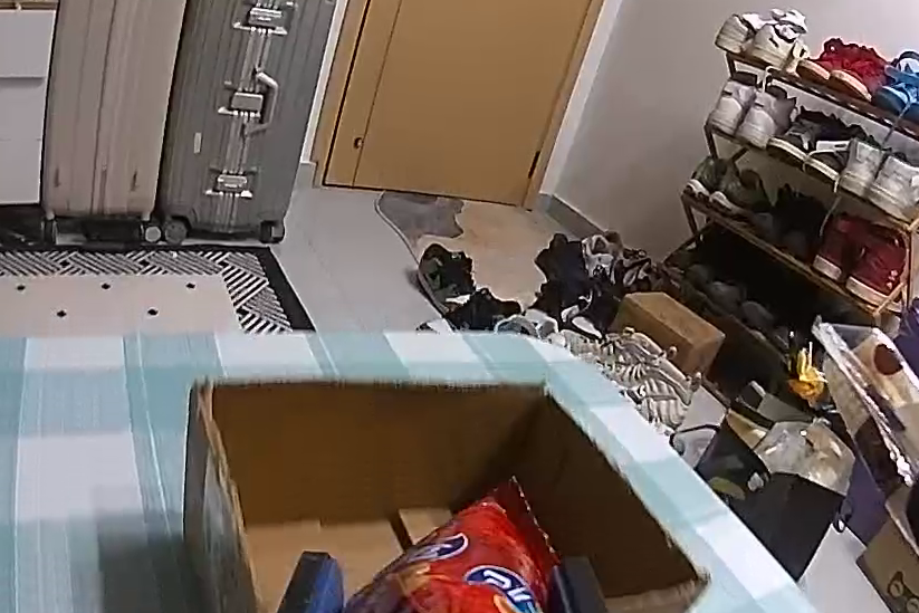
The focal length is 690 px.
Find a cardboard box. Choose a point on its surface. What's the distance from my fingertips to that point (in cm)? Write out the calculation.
Where the fingertips would meet: at (443, 576), depth ≈ 13.1 cm
Cardboard box: at (688, 338), depth ≈ 158.4 cm
Ahead = object depth - fingertip depth = 158.4 - 13.1 = 145.3 cm
Right of the fingertips ≈ 58.6 cm
Down from the fingertips ≈ -17.3 cm
Total distance = sqrt(ahead^2 + right^2 + down^2) = sqrt(145.3^2 + 58.6^2 + (-17.3)^2) = 157.6 cm
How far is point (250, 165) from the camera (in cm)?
158.3
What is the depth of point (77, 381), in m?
0.437
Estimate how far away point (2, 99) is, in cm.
120.7
